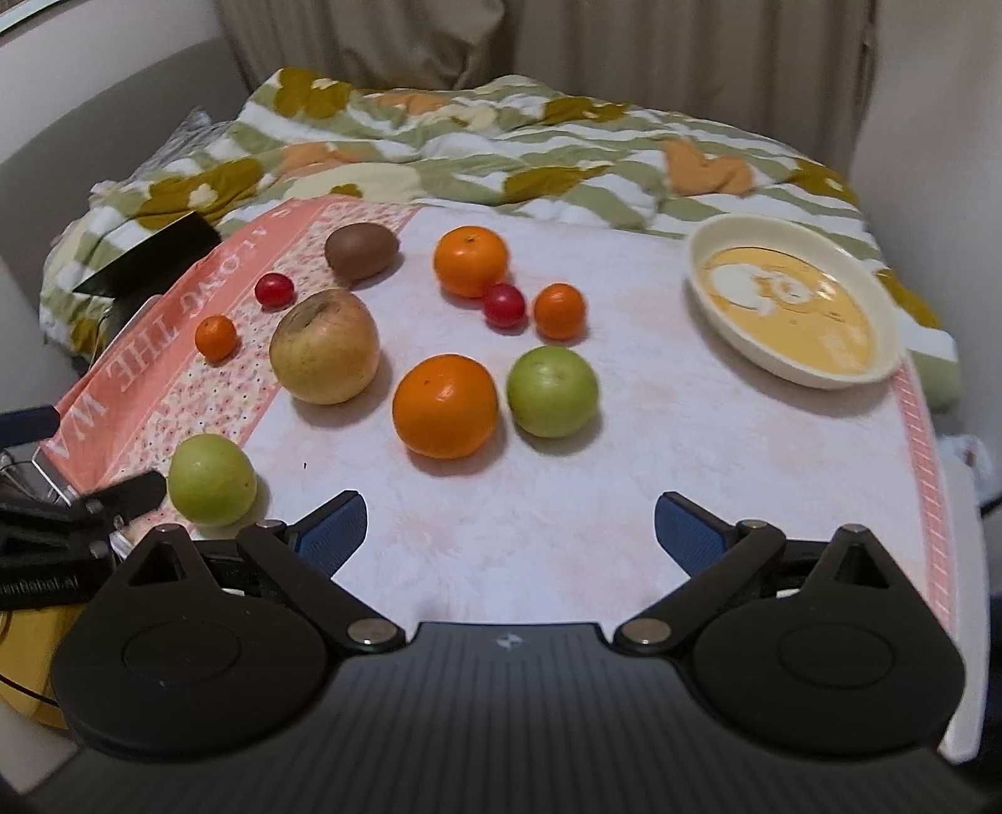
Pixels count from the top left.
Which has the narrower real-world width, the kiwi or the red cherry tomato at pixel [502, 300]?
red cherry tomato
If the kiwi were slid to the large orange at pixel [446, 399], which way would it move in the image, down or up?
down
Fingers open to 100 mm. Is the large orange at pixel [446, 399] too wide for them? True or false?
False.
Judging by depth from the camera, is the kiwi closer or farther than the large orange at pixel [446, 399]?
farther
